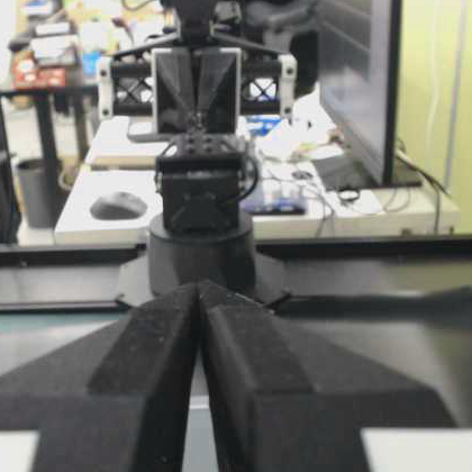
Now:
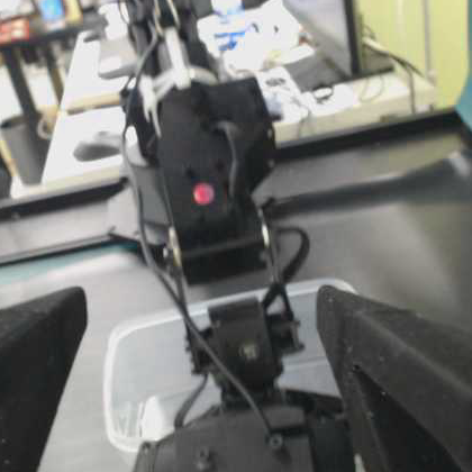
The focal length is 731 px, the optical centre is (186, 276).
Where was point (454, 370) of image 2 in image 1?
on the gripper
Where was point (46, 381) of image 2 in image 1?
on the gripper
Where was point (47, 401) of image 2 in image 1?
on the gripper
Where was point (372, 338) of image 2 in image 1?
on the gripper
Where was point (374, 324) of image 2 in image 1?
on the gripper
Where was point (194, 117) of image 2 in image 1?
moved
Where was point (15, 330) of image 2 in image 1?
on the gripper
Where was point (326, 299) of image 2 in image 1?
on the gripper
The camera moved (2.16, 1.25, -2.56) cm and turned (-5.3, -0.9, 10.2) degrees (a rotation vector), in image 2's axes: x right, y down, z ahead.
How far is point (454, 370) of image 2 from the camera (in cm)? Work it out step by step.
Match in image 1: it moves with the camera, so can't triangulate
Depth by eye ≈ 9.5 cm
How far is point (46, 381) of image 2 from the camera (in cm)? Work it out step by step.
Match in image 1: it moves with the camera, so can't triangulate
Depth by eye ≈ 13.5 cm
